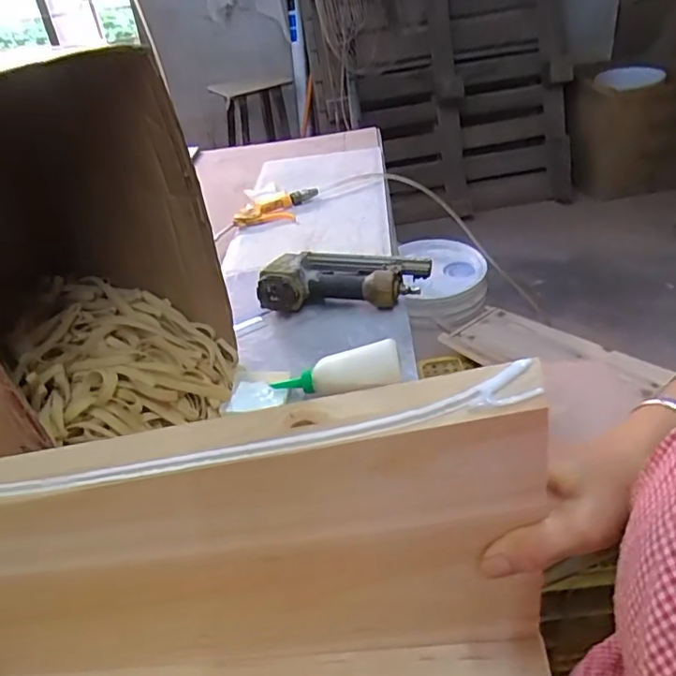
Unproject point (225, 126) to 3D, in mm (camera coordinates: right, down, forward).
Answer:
(-516, -966, 2571)

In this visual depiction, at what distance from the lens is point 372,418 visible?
29.0 cm

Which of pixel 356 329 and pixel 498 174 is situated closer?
pixel 356 329

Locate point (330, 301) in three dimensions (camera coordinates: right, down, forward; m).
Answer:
(-0.010, -0.053, 0.820)

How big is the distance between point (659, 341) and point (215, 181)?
1.357 metres

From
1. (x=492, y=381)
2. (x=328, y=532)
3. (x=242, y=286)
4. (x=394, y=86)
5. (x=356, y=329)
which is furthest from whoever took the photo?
(x=394, y=86)

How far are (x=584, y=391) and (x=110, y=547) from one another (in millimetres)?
624

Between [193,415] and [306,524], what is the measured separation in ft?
1.075

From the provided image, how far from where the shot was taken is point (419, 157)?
2424 mm

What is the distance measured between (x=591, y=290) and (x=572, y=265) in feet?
0.596

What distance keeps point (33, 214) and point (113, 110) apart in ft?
0.693

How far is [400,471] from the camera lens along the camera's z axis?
0.304 meters

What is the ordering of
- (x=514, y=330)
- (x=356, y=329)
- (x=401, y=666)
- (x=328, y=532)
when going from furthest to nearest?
(x=514, y=330) → (x=356, y=329) → (x=401, y=666) → (x=328, y=532)

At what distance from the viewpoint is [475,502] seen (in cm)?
32.1

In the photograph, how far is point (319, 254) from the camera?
89.0 cm

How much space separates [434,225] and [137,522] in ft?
7.435

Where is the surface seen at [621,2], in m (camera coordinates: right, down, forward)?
(1.189, -1.409, 2.359)

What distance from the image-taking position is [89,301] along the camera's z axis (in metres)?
0.691

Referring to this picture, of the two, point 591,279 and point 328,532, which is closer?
point 328,532

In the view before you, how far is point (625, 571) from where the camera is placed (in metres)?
0.260

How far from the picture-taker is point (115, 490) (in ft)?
1.015

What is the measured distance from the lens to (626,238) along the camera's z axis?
2124 mm

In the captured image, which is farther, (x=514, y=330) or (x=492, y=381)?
(x=514, y=330)
